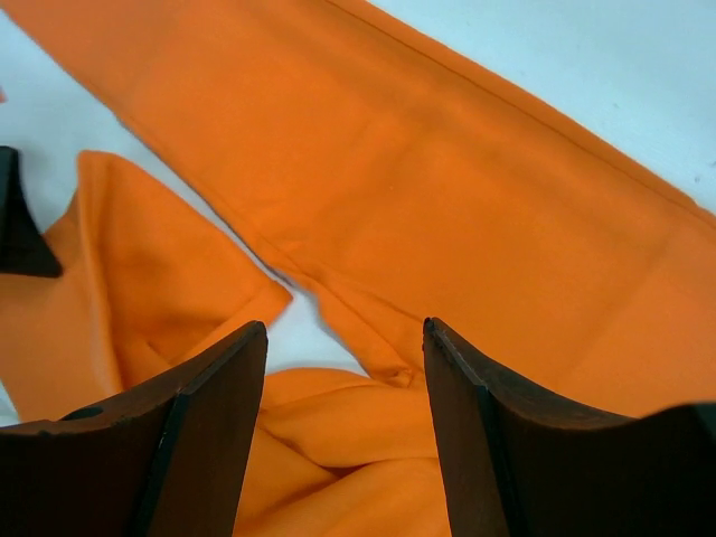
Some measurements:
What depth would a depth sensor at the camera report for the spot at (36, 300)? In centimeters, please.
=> 41.4 cm
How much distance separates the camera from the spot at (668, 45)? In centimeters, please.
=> 39.9 cm
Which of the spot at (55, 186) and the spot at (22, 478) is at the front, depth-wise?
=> The spot at (22, 478)
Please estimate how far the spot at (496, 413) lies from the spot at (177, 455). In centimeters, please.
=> 5.6 cm
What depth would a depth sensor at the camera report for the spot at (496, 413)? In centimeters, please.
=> 7.3 cm
